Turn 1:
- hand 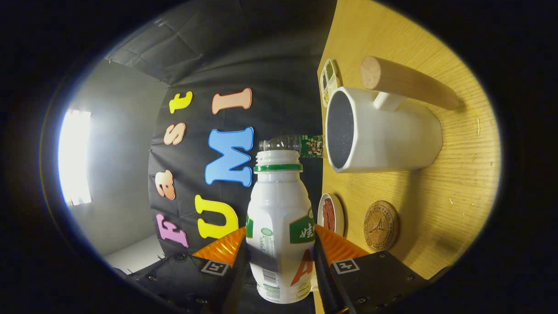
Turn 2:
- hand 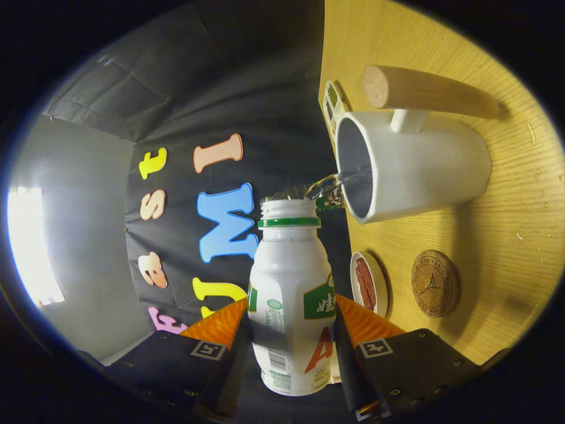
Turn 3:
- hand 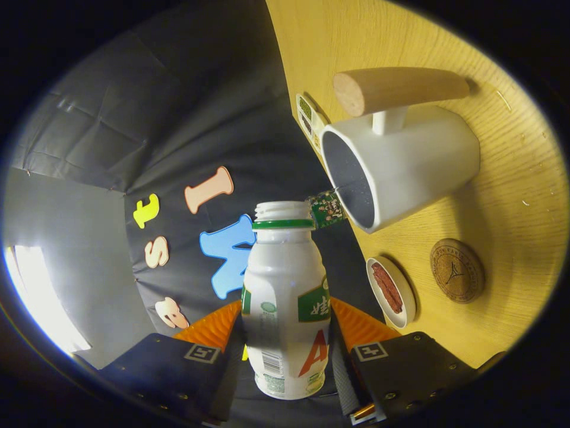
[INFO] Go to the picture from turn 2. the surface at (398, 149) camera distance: 8 centimeters
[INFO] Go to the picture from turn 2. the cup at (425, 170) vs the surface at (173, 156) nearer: the cup at (425, 170)
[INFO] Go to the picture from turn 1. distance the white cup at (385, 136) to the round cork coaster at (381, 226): 18 centimeters
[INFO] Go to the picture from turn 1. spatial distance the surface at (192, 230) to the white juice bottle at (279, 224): 102 centimeters
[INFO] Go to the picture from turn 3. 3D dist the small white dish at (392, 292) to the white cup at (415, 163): 38 centimeters
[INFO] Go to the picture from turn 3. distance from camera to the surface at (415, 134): 8 centimeters
